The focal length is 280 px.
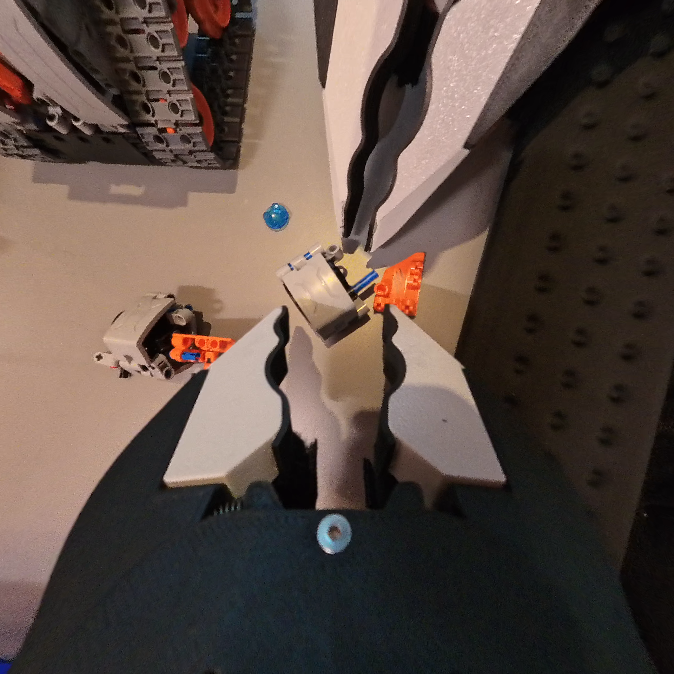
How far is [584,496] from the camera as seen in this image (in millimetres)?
137

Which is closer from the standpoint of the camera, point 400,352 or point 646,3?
point 400,352

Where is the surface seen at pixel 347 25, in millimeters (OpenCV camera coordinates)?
(4, -114, 103)

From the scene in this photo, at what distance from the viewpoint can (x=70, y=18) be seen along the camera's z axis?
120 millimetres

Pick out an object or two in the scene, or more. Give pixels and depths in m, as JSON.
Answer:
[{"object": "blue round stud", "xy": [276, 216], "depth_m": 0.177}, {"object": "tracked model", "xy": [127, 80], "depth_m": 0.139}, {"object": "orange panel", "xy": [401, 284], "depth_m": 0.168}, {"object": "grey curved brick assembly", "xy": [321, 291], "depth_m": 0.143}, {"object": "counter", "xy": [109, 237], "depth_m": 0.196}]

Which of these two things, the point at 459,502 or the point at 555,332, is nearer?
the point at 459,502

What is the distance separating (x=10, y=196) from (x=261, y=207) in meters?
0.191

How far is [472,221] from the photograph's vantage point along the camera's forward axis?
0.169 meters

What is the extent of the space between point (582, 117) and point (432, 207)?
81mm

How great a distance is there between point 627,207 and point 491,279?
72 mm

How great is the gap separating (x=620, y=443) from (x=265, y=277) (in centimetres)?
20.9

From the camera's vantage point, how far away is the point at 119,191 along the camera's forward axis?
19.7cm

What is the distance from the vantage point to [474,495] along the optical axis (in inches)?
2.30

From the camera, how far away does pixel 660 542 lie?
13.1 centimetres

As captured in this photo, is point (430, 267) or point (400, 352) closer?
point (400, 352)

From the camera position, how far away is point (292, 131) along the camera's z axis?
185 millimetres

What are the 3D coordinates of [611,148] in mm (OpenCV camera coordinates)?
(139, -95, 143)

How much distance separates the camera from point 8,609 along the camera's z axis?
19.1 cm
